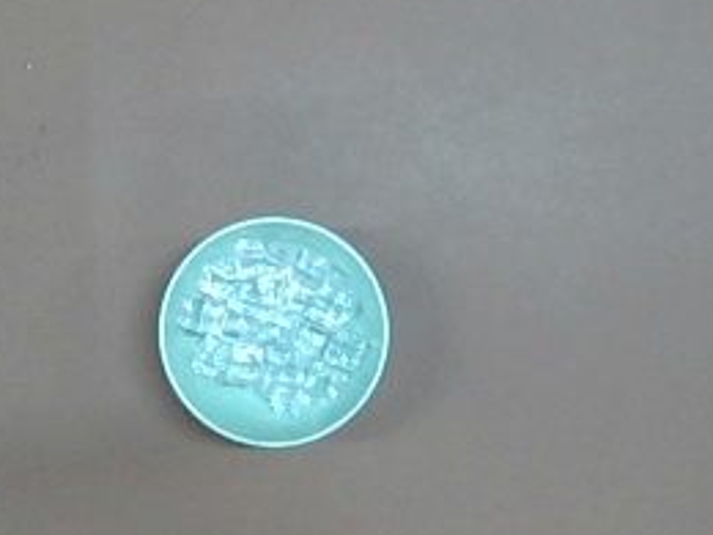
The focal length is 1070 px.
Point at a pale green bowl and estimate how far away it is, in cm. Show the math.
Location: (237, 412)
Edges: (160, 331), (388, 331)
Apparent span = 388 - 160 = 228 px
Real span ≈ 13.4 cm
Distance from the camera = focal length × real span / apparent span = 1070 × 13.4 / 228 = 62.9 cm
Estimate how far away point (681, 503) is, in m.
0.695
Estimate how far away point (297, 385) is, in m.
0.649
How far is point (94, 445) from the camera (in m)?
0.676
